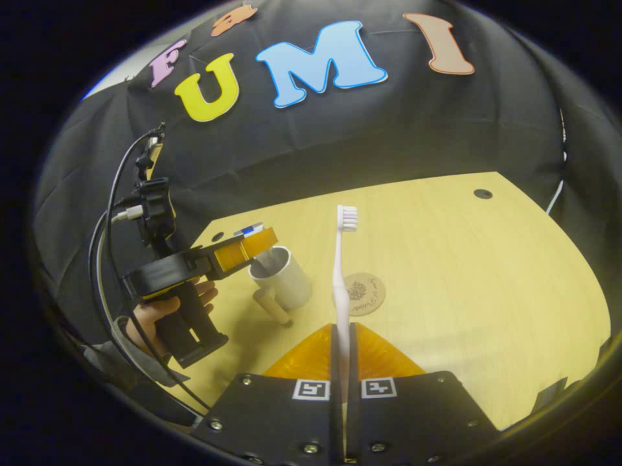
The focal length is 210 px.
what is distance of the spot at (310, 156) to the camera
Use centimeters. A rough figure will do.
62 centimeters.
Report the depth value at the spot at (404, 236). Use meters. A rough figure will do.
0.40 meters.
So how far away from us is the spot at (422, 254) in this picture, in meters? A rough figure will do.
0.35 meters.
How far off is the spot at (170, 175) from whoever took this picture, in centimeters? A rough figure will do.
81 centimeters.
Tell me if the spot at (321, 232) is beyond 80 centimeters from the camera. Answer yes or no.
No.
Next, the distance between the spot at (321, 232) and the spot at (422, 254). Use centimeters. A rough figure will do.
26 centimeters.
